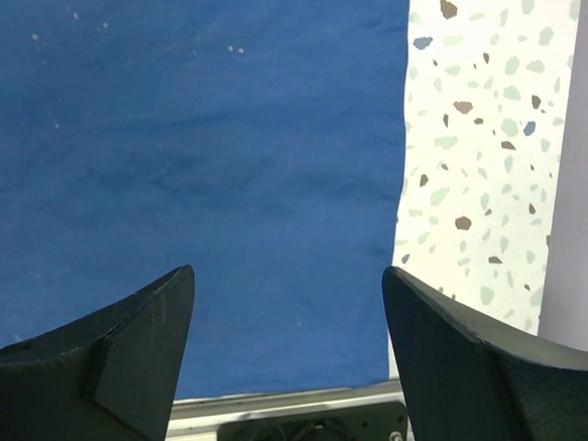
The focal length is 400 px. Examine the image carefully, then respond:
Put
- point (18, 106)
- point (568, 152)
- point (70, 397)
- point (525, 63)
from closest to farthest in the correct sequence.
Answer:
point (70, 397) → point (18, 106) → point (525, 63) → point (568, 152)

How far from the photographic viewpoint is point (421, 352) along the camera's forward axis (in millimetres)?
107

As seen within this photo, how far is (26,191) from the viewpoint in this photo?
303mm

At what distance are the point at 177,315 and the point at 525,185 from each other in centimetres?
40.5

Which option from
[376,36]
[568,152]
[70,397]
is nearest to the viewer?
[70,397]

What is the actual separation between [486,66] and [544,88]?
71 mm

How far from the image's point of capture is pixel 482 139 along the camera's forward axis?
0.393m

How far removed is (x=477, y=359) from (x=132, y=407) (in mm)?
76

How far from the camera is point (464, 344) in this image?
0.264 ft

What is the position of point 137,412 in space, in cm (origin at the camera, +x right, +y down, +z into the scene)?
(-3.8, 4.6, 9.4)

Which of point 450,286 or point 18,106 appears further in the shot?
point 450,286

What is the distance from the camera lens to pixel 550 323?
1.475ft

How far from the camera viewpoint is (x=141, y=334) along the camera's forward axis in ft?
0.318

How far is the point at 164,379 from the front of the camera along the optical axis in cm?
11.4

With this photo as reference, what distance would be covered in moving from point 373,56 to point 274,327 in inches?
10.21

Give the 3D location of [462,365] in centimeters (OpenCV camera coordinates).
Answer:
(3.5, 3.0, 8.1)

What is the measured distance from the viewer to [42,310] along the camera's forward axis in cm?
32.3

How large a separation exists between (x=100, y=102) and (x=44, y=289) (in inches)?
6.23

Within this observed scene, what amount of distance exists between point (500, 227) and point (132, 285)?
0.366 m

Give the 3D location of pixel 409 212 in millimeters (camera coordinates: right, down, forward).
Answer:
(113, -8, 389)

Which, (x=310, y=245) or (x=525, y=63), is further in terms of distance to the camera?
(x=525, y=63)

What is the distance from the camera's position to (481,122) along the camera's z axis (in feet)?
1.280

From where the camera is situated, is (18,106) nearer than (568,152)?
Yes
